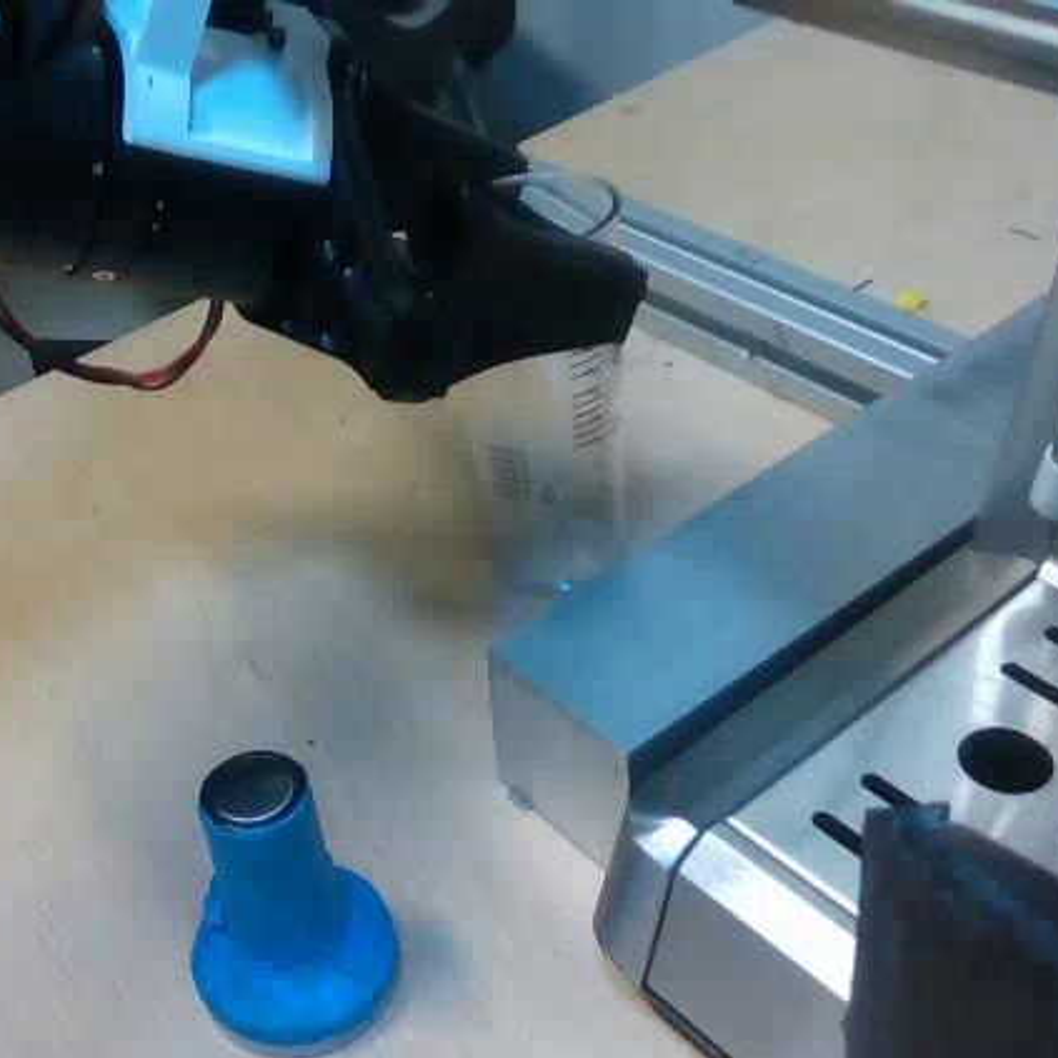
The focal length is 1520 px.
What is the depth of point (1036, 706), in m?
0.339
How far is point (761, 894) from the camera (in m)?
0.315
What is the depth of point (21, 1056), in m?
0.377
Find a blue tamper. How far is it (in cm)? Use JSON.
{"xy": [296, 949], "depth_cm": 35.8}
